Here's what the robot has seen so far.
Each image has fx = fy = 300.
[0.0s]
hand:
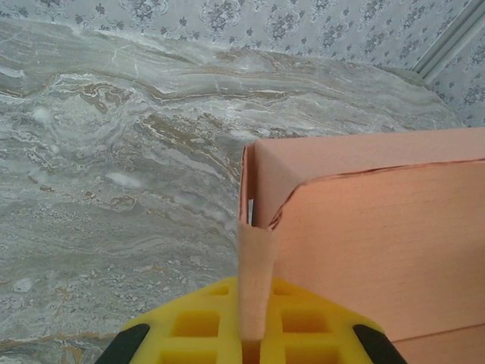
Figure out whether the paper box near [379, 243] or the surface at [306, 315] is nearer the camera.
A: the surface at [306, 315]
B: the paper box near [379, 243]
A
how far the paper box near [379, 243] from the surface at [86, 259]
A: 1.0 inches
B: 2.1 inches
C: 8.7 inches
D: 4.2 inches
C
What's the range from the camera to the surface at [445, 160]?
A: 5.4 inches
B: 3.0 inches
B
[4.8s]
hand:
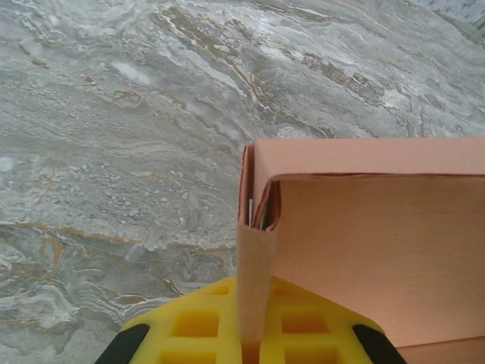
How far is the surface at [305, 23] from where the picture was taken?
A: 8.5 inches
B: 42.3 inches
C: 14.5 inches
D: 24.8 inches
C
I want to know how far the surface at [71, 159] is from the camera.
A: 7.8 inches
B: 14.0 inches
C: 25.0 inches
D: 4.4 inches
A
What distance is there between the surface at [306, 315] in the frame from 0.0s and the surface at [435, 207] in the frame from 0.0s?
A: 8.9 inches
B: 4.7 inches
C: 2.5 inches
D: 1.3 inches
C
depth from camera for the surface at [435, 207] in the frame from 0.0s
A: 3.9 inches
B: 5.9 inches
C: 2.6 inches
A
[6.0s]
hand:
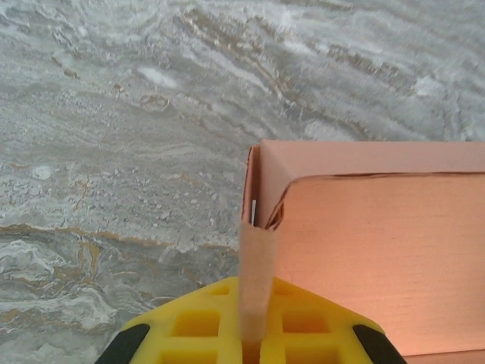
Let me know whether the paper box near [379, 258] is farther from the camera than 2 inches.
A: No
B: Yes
B
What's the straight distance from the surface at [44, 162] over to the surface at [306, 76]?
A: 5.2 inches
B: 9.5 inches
B
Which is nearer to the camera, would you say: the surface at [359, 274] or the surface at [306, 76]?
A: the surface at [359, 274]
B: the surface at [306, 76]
A
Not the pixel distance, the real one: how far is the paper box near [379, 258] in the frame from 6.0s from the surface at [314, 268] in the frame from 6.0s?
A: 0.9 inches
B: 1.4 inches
A
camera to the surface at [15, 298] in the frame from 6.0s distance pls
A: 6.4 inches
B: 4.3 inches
A
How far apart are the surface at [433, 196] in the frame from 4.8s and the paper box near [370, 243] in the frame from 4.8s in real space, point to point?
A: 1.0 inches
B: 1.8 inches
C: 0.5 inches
A
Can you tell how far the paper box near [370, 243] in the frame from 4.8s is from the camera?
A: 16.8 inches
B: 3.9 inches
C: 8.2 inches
B
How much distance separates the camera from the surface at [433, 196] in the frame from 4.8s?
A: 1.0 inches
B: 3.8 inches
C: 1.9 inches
B
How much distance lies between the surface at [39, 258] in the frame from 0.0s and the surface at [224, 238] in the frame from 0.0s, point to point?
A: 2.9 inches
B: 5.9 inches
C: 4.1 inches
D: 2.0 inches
B
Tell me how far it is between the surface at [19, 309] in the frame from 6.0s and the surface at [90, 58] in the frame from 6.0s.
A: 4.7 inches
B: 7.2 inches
B
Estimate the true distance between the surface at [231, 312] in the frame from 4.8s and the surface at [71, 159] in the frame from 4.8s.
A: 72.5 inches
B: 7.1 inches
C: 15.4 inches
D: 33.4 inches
B
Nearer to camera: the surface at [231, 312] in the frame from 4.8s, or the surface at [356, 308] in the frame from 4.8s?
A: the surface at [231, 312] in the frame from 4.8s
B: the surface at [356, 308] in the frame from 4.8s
A
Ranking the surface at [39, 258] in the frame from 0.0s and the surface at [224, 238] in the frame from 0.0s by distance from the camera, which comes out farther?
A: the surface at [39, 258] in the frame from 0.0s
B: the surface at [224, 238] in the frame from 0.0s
B
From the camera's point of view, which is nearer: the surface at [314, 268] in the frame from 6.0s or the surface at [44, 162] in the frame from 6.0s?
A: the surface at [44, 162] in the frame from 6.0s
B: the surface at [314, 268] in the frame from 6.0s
B
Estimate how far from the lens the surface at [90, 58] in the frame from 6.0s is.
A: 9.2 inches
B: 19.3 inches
A
